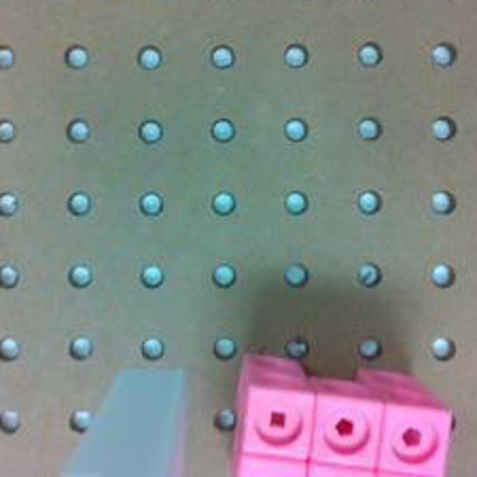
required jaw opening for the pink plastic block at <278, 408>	2 centimeters
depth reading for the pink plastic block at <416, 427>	19 centimeters
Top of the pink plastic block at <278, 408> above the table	4 centimeters
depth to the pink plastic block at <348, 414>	19 centimeters
